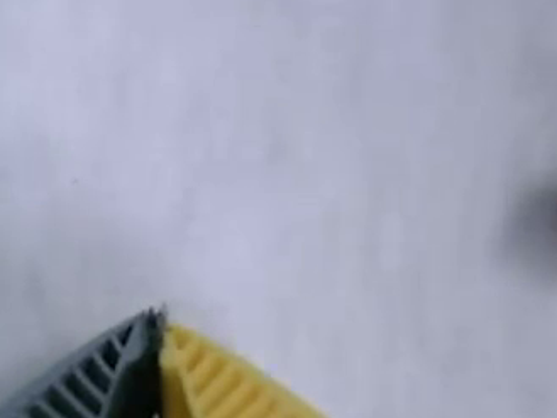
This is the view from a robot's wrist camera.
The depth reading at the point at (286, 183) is 0.150 m.
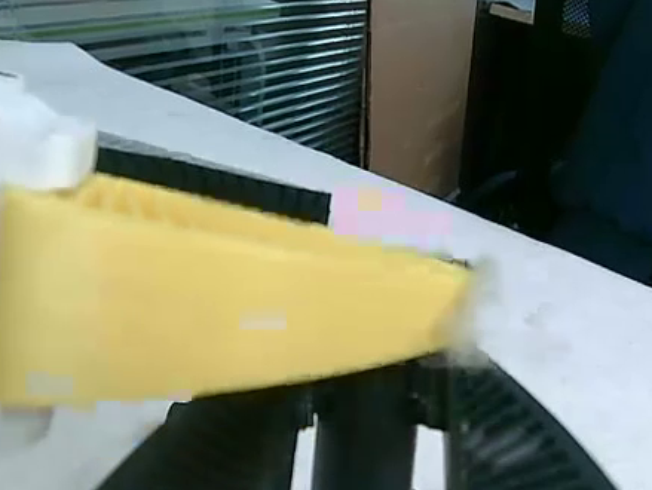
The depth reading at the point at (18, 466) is 0.259 m.
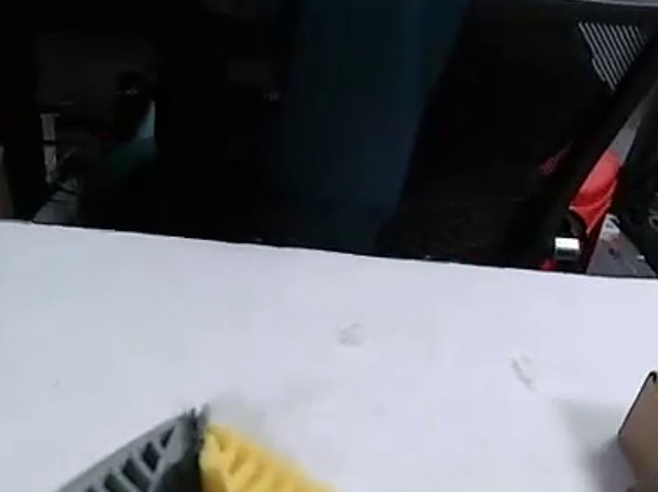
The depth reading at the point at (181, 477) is 0.109 m.
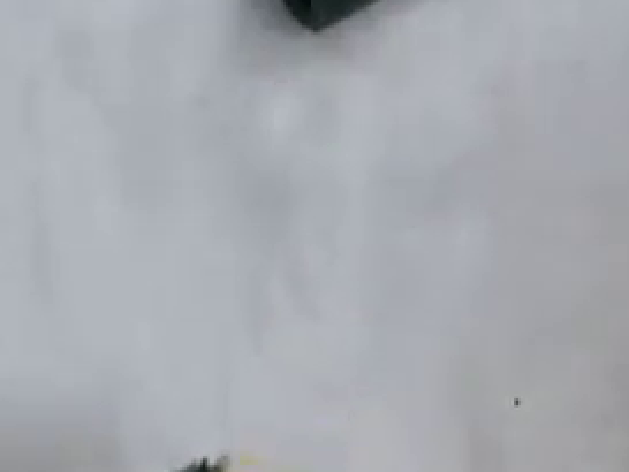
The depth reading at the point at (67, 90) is 0.179 m.
